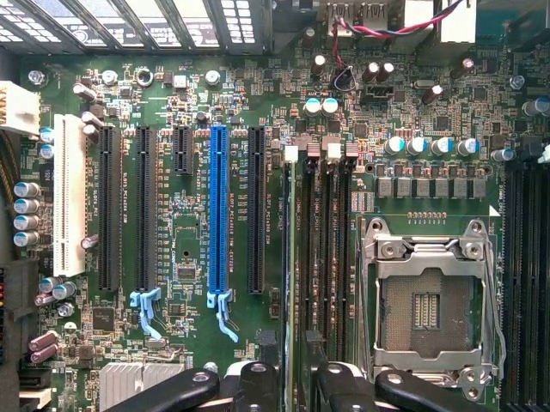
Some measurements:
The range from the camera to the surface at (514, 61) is 18.9cm.
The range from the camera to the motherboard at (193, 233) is 19.1cm.
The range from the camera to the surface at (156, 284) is 19.1cm.
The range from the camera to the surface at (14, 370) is 16.7cm.
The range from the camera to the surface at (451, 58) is 18.0cm.
